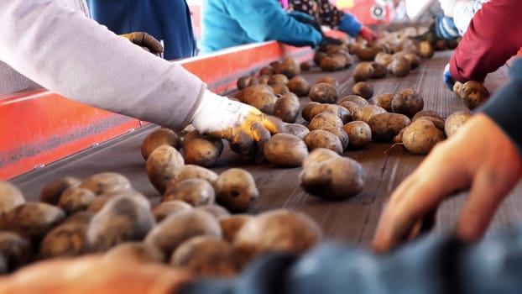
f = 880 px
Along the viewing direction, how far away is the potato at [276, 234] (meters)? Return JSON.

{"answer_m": 1.05}

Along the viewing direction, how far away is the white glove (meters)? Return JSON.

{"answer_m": 1.71}

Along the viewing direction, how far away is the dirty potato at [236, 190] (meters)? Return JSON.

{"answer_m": 1.38}

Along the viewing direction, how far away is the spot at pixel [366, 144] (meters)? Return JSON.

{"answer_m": 1.75}

